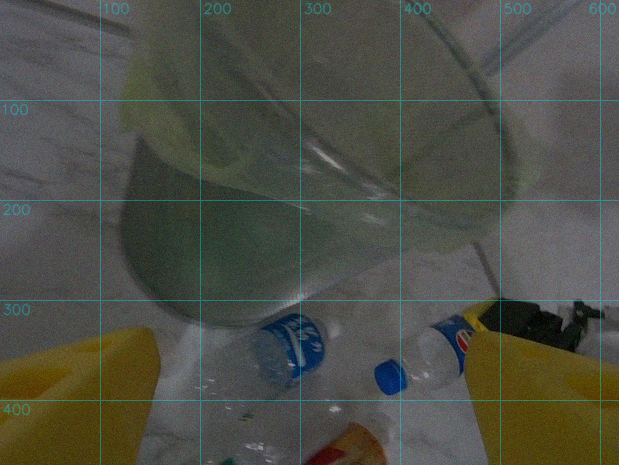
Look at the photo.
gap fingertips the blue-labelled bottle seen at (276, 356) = 11.0 inches.
